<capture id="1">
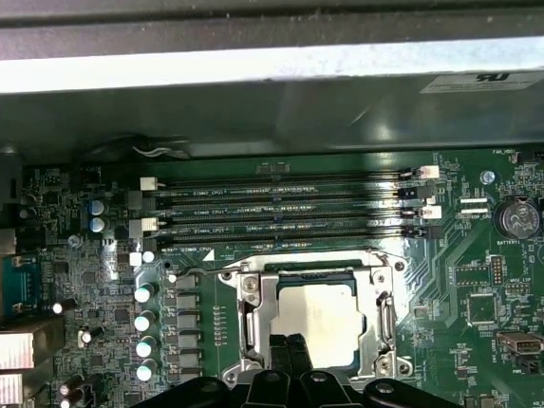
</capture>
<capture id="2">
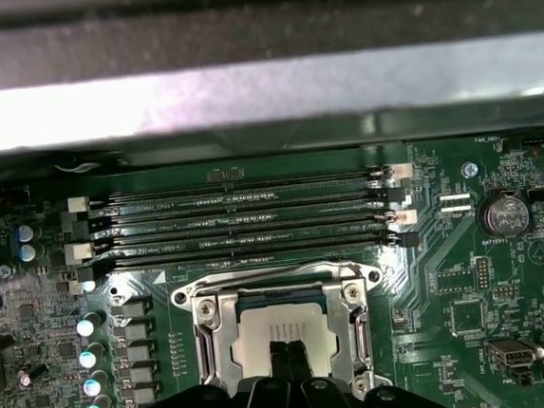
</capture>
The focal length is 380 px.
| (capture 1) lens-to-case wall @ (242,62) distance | 2 inches |
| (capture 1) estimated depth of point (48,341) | 7 inches |
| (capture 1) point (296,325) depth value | 8 inches |
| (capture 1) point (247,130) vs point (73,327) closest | Point (247,130) |
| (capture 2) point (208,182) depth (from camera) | 7 inches |
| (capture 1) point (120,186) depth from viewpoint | 8 inches |
